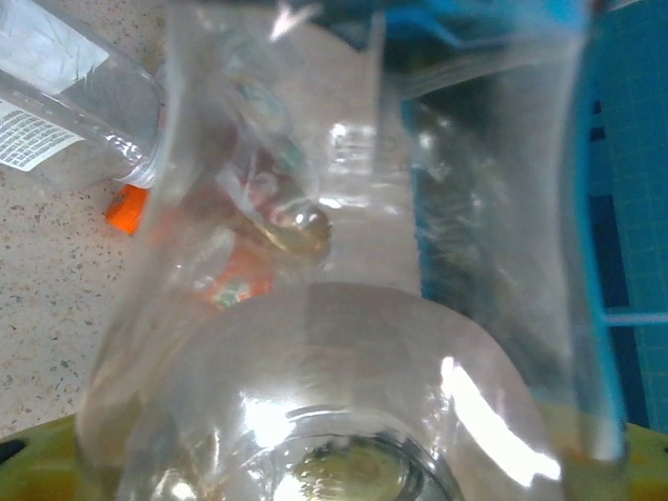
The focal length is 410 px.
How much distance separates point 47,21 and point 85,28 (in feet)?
0.062

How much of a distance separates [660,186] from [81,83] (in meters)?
0.719

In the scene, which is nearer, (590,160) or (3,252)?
(3,252)

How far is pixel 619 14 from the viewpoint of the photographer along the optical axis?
24.69 inches

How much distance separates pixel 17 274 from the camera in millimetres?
223

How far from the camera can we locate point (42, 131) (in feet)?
0.624

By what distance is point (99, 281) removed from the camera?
0.259 meters

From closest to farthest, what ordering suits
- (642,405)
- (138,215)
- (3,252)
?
(3,252) < (138,215) < (642,405)

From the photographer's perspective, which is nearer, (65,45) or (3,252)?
(65,45)

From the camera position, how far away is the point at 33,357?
0.735ft

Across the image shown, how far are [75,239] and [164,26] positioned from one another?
188 mm

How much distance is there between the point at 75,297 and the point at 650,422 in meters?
0.734

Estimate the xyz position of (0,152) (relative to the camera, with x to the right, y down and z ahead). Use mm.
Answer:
(-166, -49, 202)

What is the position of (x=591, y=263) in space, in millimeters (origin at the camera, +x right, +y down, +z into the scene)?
(404, 21, 636)

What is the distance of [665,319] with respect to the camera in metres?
0.580

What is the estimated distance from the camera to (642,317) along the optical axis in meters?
0.596

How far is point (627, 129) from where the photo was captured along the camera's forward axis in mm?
617

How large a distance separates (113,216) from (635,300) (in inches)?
27.10

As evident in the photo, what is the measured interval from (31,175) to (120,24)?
5.34 inches

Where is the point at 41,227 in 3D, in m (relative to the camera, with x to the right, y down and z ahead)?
(-0.170, -0.013, 0.236)

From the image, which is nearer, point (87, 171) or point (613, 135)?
point (87, 171)

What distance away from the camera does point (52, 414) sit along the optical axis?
0.227 m

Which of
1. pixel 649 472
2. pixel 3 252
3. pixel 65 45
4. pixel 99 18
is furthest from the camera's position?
pixel 99 18
